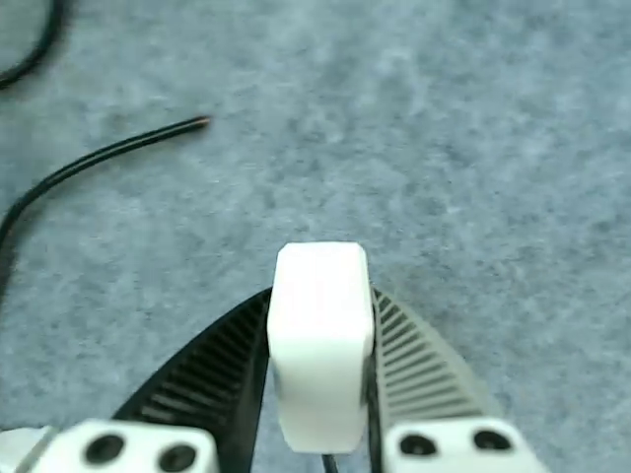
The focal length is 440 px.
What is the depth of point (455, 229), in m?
0.146
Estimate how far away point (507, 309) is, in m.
0.156
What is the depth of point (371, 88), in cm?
13.1
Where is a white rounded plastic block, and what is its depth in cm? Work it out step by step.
Location: (314, 337)
Edge pixels: (269, 347), (372, 347)
Size in pixels = 372 − 269 = 103 px
Physical size ≈ 2.5 cm
Distance = focal length × physical size / size in pixels = 440 × 2.5 / 103 = 10.7 cm
